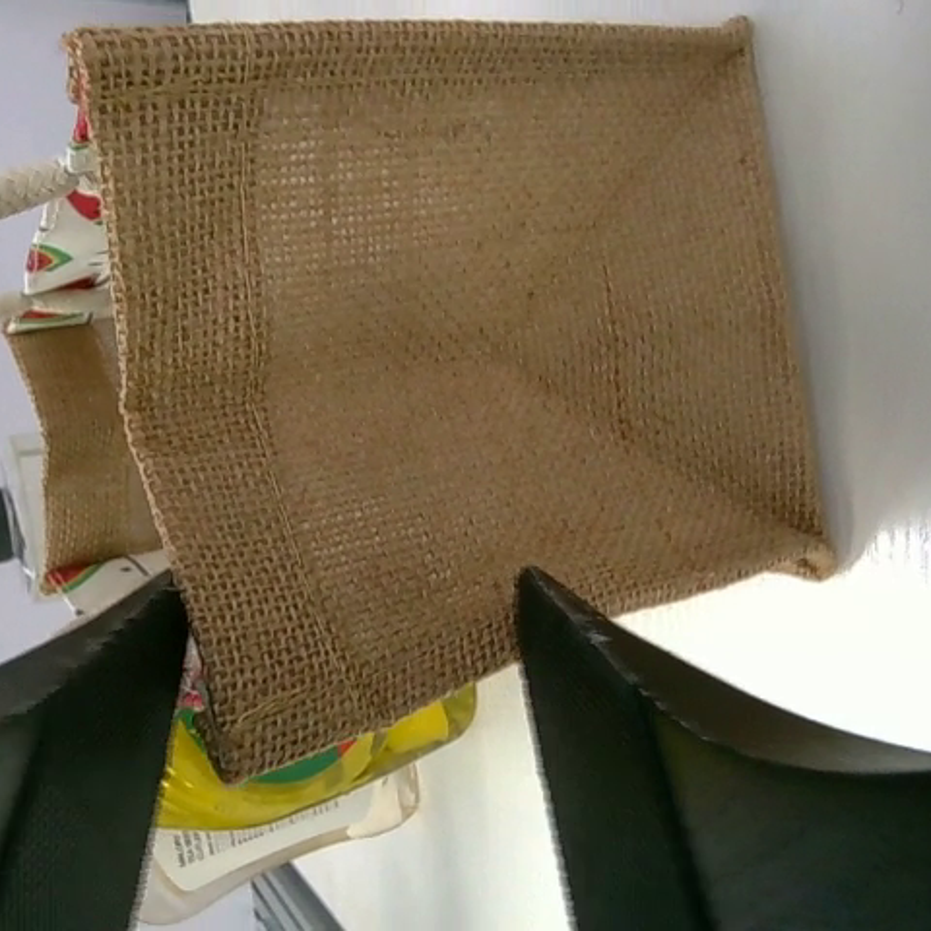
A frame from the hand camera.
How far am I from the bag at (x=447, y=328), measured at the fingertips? 56 mm in a straight line.
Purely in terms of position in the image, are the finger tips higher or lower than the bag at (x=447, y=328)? The finger tips are lower in the image.
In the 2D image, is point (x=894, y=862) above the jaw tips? No.
